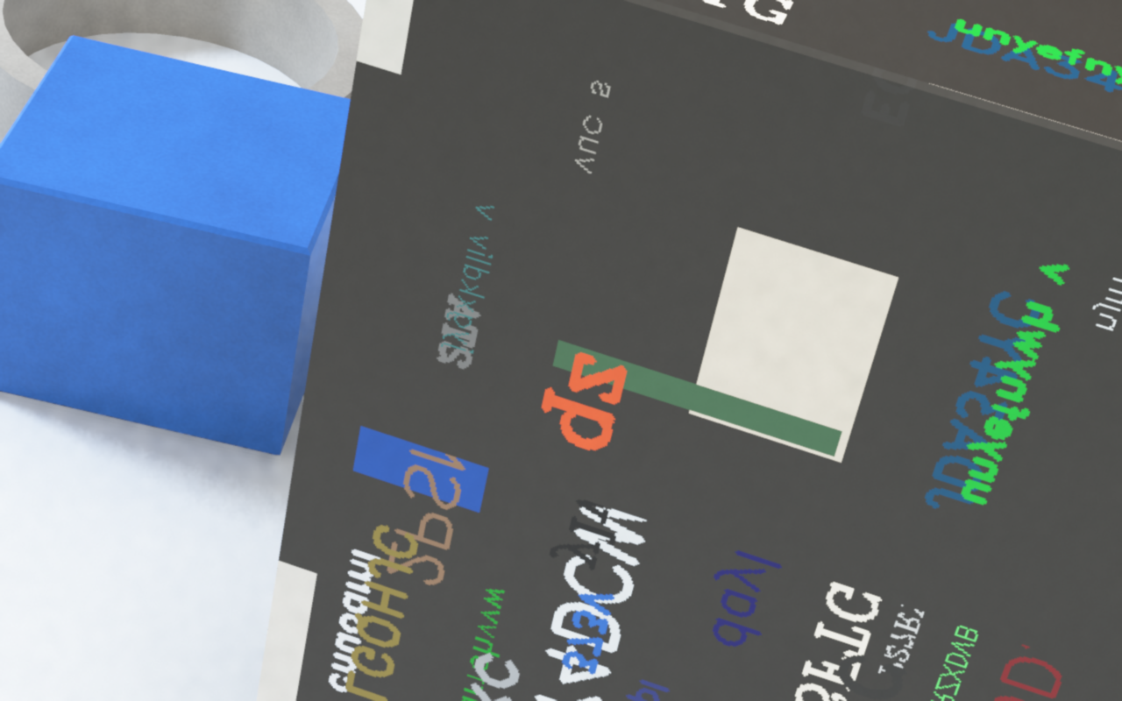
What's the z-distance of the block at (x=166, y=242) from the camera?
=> Somewhere near 48.0 cm.
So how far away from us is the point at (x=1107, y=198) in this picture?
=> About 31.9 cm from the camera.
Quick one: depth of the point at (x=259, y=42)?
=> 62.8 cm from the camera.
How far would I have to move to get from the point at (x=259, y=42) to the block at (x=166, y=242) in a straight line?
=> I'd say 15.7 cm.
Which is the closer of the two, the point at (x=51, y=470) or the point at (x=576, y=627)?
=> The point at (x=576, y=627) is nearer the lens.
